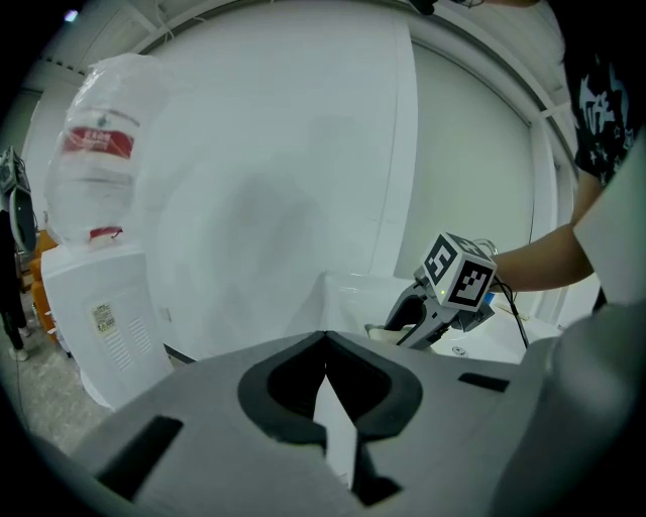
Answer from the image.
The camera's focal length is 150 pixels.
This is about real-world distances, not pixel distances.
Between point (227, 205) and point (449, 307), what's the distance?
Approximately 0.672 m.
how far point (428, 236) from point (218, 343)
Approximately 1.159 m.
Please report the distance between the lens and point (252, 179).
Approximately 0.482 m.
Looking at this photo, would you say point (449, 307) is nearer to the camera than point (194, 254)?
Yes.
